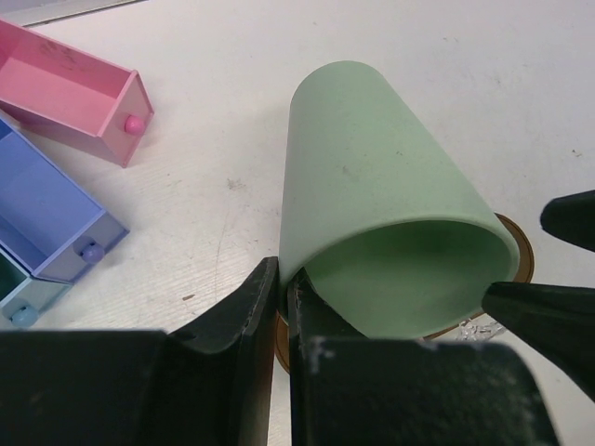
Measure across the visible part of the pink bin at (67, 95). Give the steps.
Real size ≈ 9.0 cm
Opposite edges: (49, 137), (82, 52)
Size in pixels = sqrt((82 - 49)^2 + (137 - 52)^2) = 91 px
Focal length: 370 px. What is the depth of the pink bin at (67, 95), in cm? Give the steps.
Depth = focal length * real size / size in pixels = 370 * 9.0 / 91 = 36.6 cm
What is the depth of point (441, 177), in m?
0.12
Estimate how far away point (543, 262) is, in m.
0.44
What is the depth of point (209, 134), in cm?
41.3
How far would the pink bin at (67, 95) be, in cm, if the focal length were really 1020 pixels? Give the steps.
Depth = focal length * real size / size in pixels = 1020 * 9.0 / 91 = 100.9 cm
